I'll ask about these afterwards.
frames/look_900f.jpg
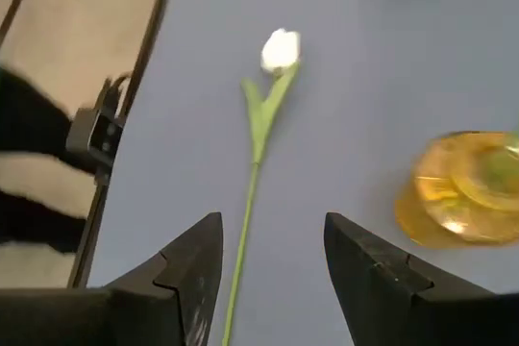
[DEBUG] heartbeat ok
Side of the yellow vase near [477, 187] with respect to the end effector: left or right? Should be right.
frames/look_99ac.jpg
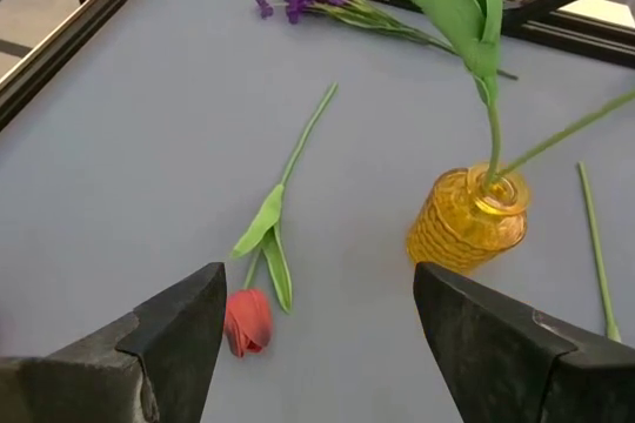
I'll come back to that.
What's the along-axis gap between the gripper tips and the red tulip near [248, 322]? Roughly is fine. 129 millimetres forward.
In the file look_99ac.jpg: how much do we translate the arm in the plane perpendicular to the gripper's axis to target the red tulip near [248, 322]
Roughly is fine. Move the gripper 37 millimetres to the left and 107 millimetres down.
